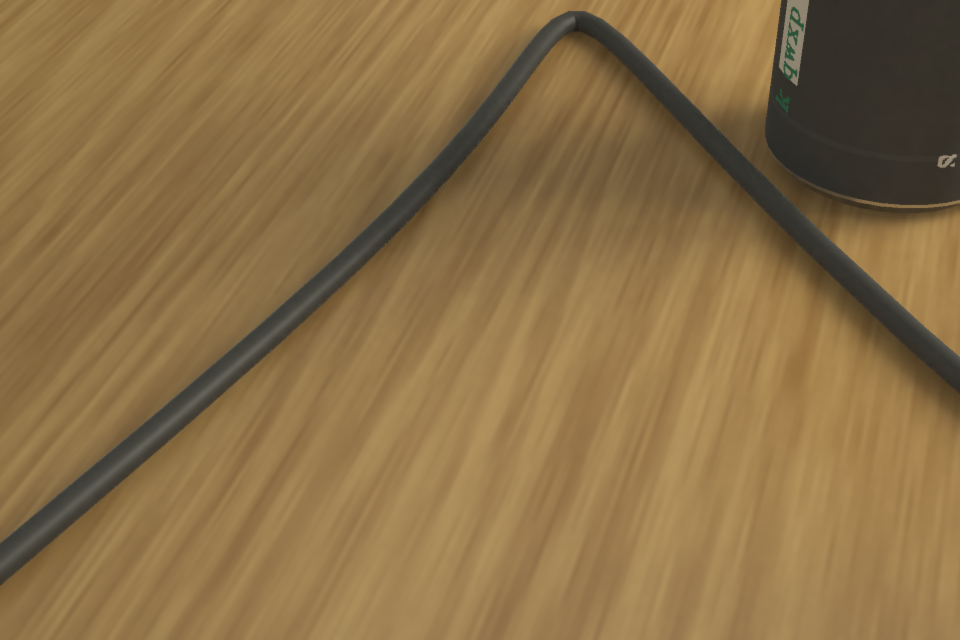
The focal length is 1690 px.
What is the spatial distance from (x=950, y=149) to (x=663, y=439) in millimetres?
122

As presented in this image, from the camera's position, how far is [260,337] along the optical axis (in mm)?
384

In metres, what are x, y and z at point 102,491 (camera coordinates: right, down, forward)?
(-0.077, 0.035, 0.345)

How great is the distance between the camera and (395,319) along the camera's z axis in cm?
40.1

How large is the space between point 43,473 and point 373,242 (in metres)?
0.105

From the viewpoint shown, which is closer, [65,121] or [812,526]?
[812,526]

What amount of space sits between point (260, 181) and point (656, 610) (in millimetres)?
182

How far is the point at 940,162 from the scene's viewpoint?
42.9 centimetres

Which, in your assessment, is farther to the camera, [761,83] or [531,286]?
[761,83]

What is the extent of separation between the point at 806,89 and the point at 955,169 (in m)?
0.043

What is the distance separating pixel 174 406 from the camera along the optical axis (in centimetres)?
36.3

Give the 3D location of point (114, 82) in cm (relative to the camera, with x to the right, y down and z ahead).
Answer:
(-10.7, -7.0, 49.5)

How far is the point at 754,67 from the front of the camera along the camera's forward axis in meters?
0.508

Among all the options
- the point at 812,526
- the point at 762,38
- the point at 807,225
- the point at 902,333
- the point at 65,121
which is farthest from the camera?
the point at 762,38

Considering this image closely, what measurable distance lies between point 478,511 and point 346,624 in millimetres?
41

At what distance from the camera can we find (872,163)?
431 mm

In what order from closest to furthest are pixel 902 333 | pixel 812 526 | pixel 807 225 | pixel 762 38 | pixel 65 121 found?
pixel 812 526 → pixel 902 333 → pixel 807 225 → pixel 65 121 → pixel 762 38

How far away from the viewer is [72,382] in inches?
14.95

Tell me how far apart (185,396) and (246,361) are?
19mm

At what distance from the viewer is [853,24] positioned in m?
0.414

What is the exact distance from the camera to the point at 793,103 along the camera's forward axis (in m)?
0.440

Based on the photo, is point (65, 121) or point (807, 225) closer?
point (807, 225)

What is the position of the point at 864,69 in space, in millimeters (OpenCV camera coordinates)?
(95, -62, 418)
